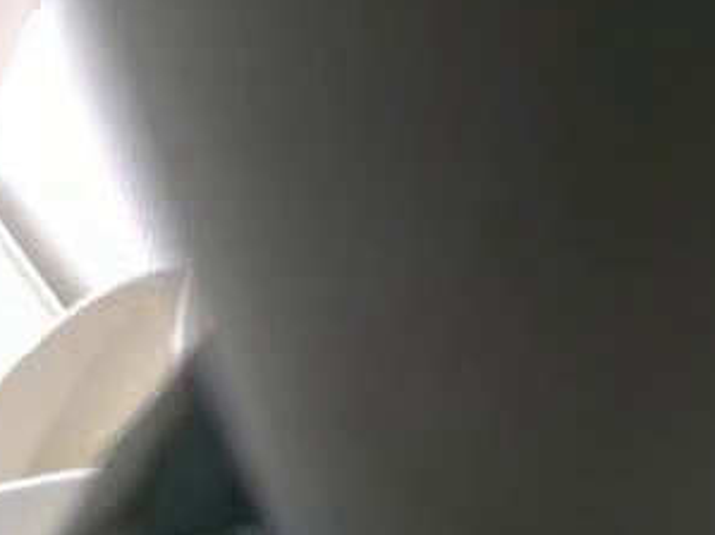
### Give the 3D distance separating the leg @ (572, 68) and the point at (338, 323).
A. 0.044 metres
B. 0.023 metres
B. 0.023 metres

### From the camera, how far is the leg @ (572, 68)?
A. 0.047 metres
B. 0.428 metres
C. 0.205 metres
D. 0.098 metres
A. 0.047 metres

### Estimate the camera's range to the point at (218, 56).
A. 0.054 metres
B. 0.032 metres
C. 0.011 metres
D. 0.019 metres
A. 0.054 metres

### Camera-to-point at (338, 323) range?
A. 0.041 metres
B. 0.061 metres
B. 0.061 metres

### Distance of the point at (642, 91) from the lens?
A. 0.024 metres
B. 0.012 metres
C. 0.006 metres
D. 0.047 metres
D. 0.047 metres

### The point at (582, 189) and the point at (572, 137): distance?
0.003 metres.

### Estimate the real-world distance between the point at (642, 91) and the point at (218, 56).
0.023 metres.

